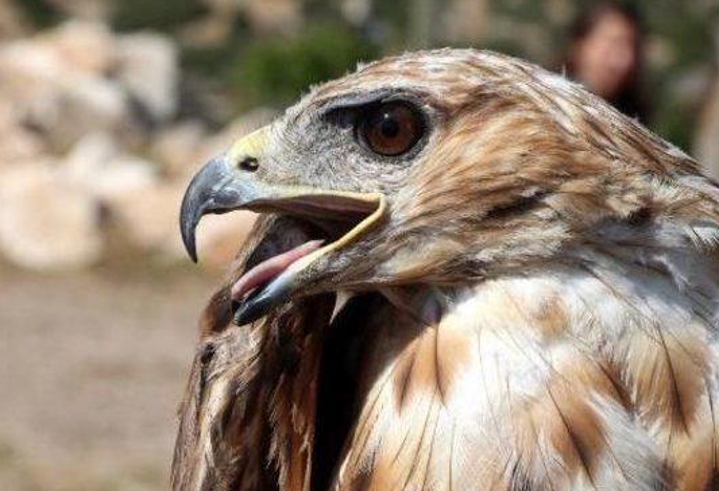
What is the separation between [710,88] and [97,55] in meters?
8.24

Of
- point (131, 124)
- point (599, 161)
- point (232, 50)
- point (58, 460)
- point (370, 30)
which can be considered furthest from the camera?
point (232, 50)

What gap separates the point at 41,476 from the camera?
817 cm

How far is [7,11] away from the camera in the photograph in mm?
43281

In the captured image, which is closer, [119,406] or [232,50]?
[119,406]

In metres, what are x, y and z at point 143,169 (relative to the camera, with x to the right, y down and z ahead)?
(-2.08, -0.74, 15.38)

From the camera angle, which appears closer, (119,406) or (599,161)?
(599,161)

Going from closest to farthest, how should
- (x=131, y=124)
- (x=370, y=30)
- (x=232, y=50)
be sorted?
(x=131, y=124) → (x=370, y=30) → (x=232, y=50)

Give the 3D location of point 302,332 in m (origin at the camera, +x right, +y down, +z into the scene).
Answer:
(-0.09, 0.14, 2.62)

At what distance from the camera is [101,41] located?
831 inches

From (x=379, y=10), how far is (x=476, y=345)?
2944cm

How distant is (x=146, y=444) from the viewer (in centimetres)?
891

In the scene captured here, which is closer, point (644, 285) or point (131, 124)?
point (644, 285)

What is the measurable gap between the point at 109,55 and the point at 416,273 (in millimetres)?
18945

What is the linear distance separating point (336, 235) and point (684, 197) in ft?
1.76

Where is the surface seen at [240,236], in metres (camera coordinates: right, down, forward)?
(-0.93, -0.07, 12.51)

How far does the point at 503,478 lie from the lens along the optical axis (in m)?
2.35

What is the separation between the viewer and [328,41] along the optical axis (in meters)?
22.8

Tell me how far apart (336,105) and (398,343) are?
0.39 meters

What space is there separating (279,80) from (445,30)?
95.6 inches

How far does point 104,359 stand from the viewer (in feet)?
35.2

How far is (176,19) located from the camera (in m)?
42.6

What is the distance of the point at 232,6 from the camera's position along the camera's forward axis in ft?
150
